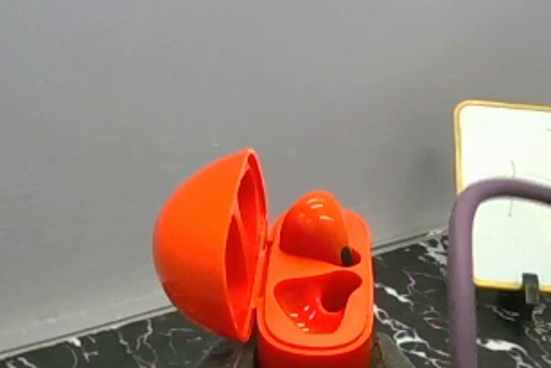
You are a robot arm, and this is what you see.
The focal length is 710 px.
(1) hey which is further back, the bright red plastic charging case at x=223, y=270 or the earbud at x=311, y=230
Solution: The earbud.
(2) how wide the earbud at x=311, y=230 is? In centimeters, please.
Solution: 1.3cm.
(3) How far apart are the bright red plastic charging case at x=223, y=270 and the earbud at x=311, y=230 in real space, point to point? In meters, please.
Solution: 0.028m.
